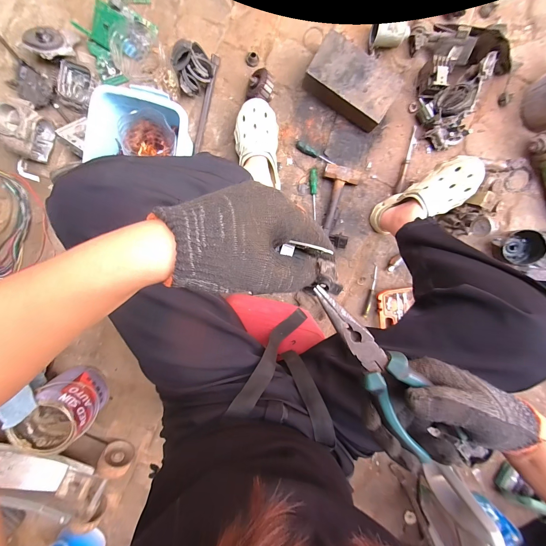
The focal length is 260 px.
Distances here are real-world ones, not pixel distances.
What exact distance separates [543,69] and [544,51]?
0.139ft

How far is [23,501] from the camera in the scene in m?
0.737

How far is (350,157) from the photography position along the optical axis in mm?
709

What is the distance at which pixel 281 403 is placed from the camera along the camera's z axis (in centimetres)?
38.6

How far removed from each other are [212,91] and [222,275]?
694 mm

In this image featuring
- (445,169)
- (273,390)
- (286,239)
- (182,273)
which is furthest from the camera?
(445,169)

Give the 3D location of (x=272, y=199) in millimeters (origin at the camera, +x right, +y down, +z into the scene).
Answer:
(0, -48, 168)

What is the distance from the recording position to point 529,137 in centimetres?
68.4

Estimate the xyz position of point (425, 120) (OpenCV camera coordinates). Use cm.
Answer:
(39.9, -39.9, 67.6)

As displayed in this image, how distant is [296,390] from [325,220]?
0.473m

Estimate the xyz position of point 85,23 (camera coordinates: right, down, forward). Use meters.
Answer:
(-0.453, -0.602, 0.622)

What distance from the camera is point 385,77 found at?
0.623 m

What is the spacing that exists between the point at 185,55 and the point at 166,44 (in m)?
0.112

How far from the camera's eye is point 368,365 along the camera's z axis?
0.221 meters

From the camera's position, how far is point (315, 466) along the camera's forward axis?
305 mm

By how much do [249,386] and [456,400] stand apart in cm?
27.4

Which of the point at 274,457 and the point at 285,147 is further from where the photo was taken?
the point at 285,147

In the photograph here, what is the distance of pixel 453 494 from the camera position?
736 millimetres

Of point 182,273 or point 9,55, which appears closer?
point 182,273

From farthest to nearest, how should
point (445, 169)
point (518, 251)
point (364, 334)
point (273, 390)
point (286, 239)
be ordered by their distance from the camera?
point (518, 251) > point (445, 169) > point (273, 390) > point (364, 334) > point (286, 239)

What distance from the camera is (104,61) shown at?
629 mm

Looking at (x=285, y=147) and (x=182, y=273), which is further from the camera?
(x=285, y=147)

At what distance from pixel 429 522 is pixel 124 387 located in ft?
3.464
